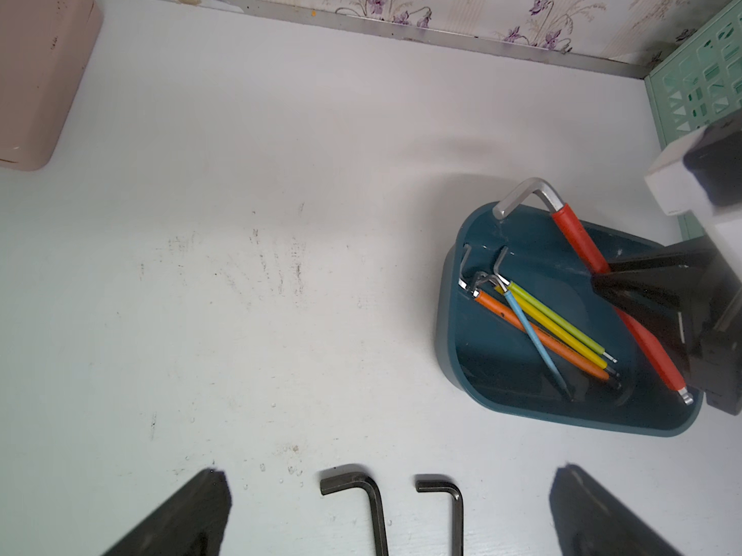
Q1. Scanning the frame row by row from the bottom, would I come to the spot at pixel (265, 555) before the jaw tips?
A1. yes

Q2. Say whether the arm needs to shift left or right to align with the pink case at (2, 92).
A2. left

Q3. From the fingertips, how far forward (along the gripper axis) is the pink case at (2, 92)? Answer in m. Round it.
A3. 0.23

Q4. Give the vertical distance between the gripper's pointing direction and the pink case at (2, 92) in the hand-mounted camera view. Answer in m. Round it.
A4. 0.10 up

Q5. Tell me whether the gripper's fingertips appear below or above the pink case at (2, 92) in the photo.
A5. below

